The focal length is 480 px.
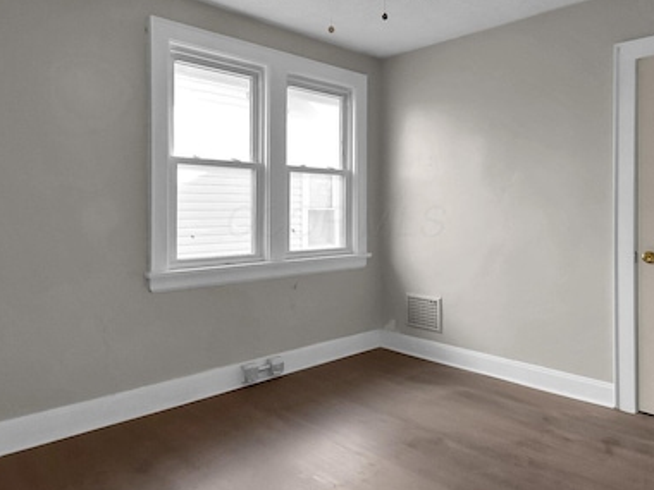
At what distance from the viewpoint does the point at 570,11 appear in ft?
10.2

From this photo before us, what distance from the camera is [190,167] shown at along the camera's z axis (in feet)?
10.5

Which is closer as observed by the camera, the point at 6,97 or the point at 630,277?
the point at 6,97

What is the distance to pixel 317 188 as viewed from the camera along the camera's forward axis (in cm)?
404

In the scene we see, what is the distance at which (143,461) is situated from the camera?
2470 mm

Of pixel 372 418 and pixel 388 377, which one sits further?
pixel 388 377

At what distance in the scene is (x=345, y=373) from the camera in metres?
3.73

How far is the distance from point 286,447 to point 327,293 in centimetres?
158

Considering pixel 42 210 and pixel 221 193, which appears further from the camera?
pixel 221 193

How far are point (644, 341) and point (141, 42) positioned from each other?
358 cm

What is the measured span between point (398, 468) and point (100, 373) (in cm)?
174

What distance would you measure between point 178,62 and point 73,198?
44.3 inches

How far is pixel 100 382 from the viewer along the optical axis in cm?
284

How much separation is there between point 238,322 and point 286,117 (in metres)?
1.57

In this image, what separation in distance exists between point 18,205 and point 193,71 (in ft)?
4.55

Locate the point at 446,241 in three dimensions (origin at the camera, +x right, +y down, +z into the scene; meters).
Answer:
(0.99, -0.04, 3.93)

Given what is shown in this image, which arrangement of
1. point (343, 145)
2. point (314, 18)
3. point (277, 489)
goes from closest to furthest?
point (277, 489), point (314, 18), point (343, 145)

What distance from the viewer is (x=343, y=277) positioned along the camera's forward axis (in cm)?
414

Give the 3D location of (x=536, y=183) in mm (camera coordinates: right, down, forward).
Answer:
(1494, -447, 3375)

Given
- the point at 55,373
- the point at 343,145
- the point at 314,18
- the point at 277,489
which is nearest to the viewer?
the point at 277,489

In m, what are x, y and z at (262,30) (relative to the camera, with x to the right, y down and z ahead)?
(-0.47, -1.57, 3.43)

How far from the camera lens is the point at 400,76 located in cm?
419

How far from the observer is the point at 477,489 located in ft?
7.22
